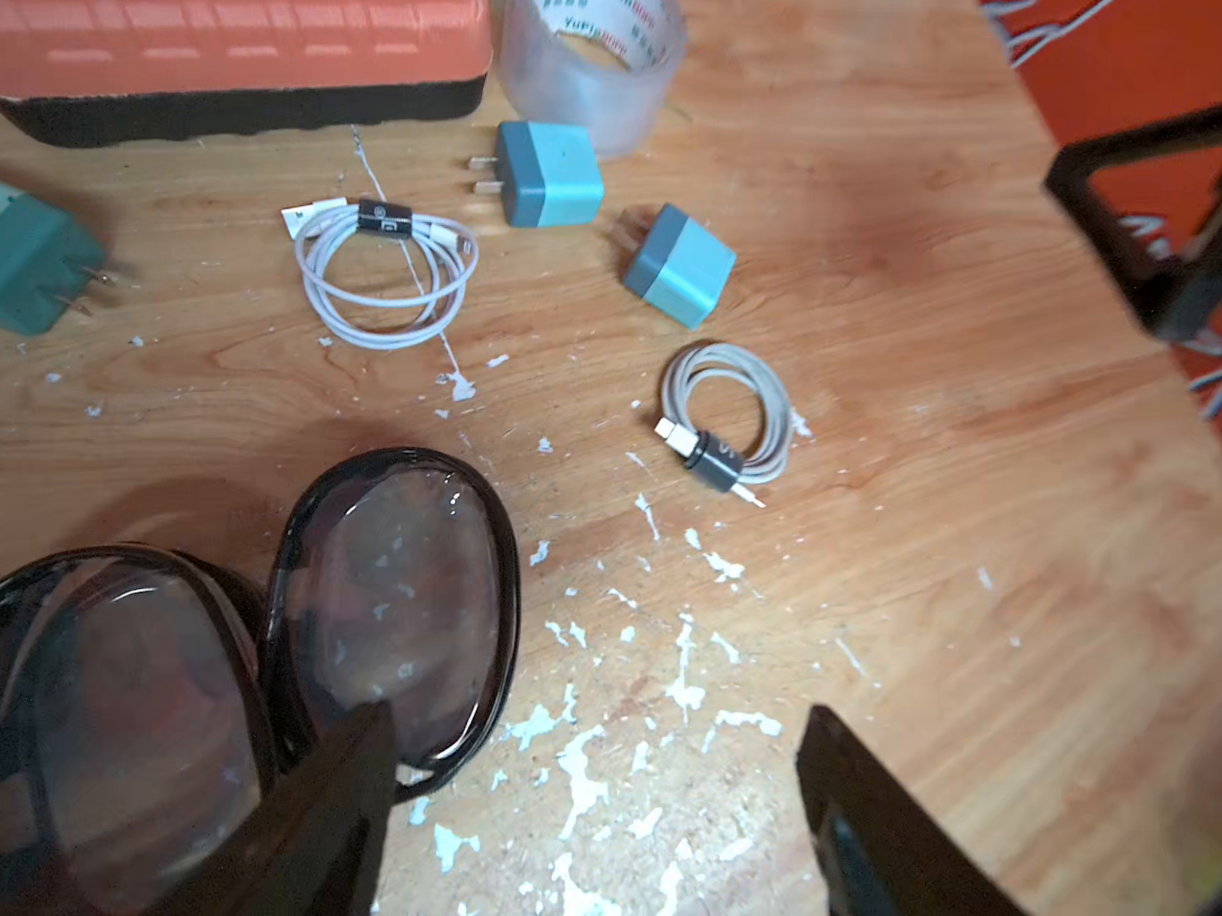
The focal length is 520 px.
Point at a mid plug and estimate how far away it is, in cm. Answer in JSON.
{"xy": [680, 265], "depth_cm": 25.0}
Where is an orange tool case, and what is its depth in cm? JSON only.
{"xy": [200, 57], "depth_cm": 18.8}
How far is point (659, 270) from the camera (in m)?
0.25
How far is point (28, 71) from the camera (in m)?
0.17
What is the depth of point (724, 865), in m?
0.20
